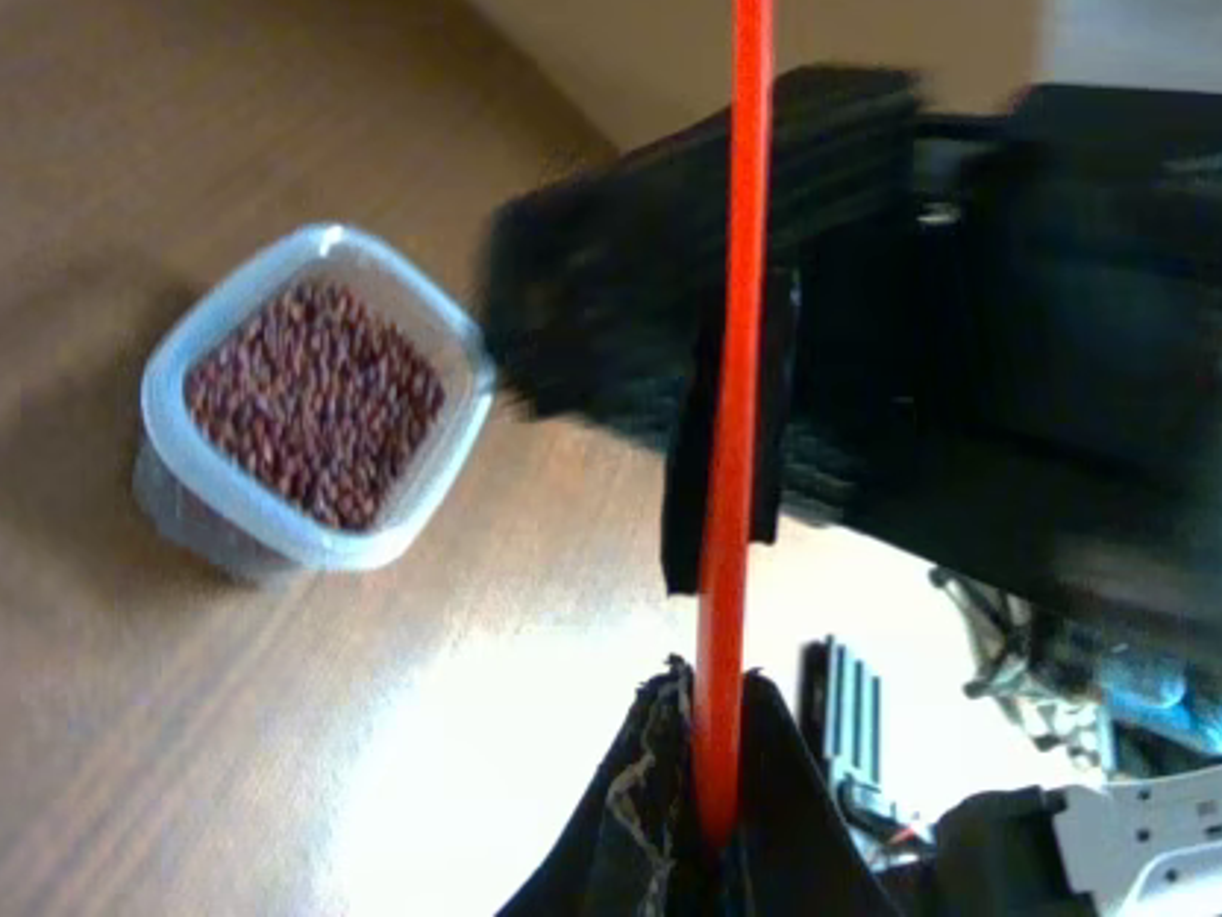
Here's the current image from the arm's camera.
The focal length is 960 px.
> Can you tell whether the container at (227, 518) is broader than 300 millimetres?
No
